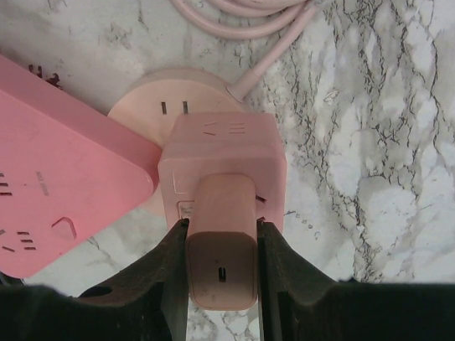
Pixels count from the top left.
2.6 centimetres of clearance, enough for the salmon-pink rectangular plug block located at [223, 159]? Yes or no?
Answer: No.
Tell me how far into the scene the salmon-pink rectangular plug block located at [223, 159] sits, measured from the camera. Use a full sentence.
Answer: In this image, the depth of the salmon-pink rectangular plug block located at [223, 159] is roughly 14.8 centimetres.
